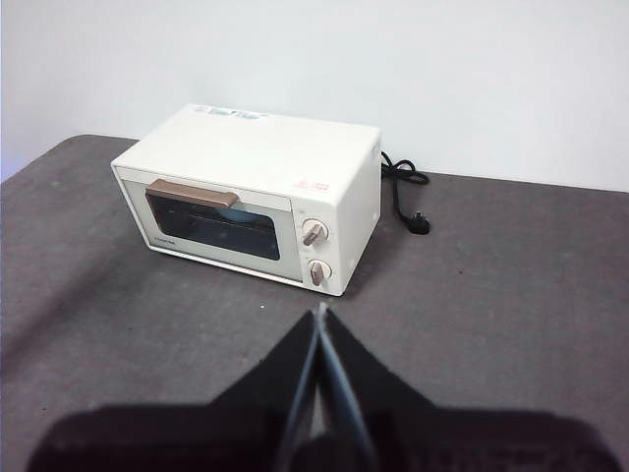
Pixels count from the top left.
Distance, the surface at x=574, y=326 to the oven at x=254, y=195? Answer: 48.5 cm
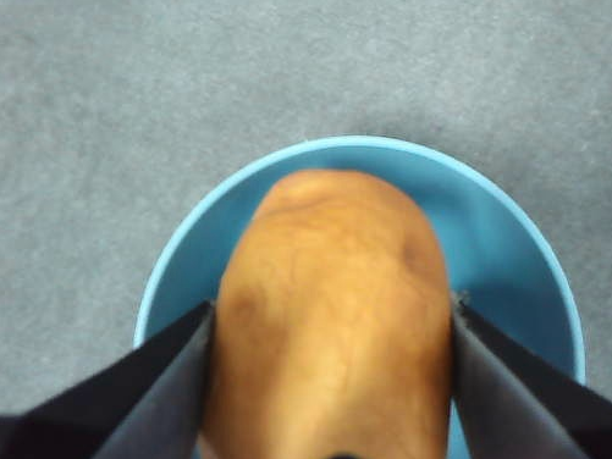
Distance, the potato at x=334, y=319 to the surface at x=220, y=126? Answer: 14.3 cm
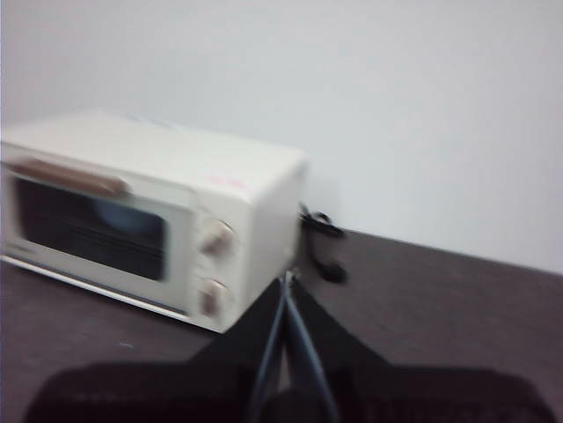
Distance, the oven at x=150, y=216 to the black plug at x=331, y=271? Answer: 31.2 cm
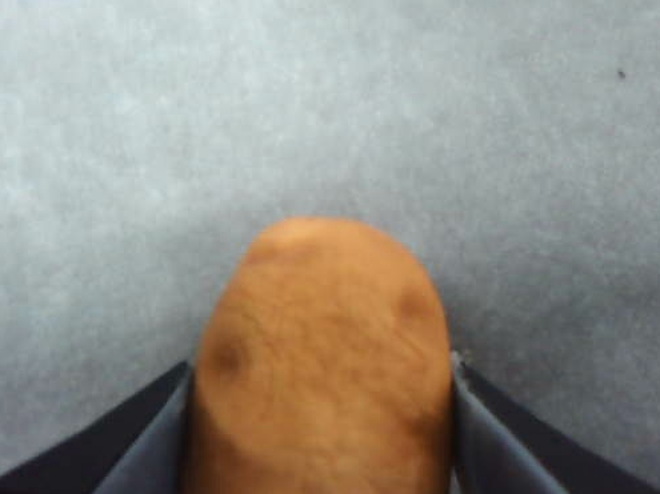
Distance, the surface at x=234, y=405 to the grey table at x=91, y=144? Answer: 14.3 cm
